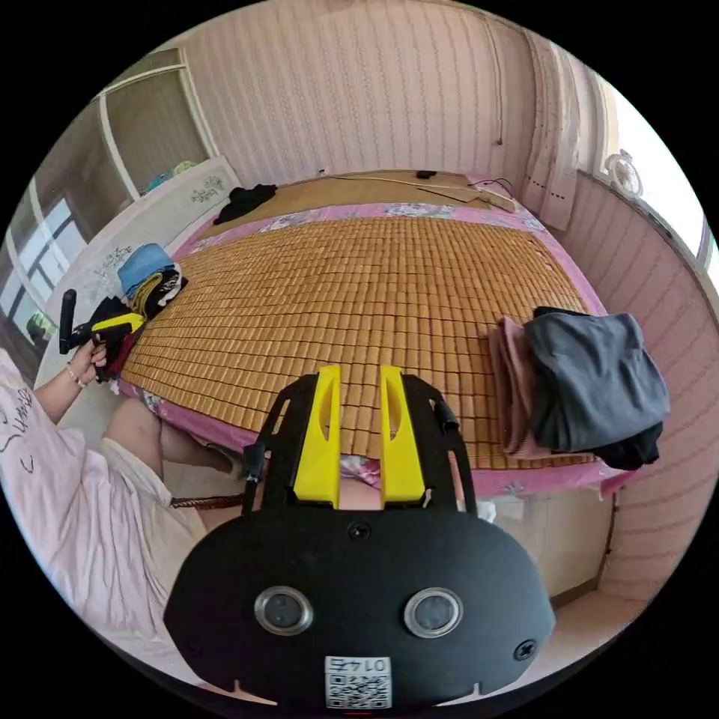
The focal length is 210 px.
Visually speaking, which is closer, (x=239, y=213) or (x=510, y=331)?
(x=510, y=331)

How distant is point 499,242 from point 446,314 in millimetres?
416

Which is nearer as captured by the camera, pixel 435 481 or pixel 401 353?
pixel 435 481

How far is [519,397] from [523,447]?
0.069m

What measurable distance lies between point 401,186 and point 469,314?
0.999 meters

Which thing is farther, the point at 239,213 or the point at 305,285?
the point at 239,213

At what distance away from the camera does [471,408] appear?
29.2 centimetres

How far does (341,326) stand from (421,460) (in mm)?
361

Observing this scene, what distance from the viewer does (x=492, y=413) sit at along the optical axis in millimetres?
281

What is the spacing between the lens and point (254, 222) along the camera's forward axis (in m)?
0.880

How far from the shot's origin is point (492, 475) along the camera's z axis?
247mm

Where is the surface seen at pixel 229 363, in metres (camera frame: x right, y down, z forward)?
(-0.287, -0.013, 0.403)

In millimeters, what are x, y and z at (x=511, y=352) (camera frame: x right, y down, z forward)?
(228, -27, 279)

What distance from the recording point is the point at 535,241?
0.521 m

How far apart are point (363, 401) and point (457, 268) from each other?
1.319 feet

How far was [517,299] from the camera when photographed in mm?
389

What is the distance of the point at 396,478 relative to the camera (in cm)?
6.3

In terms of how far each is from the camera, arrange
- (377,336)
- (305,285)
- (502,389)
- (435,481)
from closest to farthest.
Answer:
(435,481) < (502,389) < (377,336) < (305,285)

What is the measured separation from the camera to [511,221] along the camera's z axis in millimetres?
607

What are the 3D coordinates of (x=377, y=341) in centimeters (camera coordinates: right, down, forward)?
(2.4, -5.0, 37.5)

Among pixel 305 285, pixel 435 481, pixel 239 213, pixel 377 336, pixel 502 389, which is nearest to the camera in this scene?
pixel 435 481

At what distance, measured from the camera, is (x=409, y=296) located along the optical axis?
425 mm

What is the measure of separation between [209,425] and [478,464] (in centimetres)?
48.1
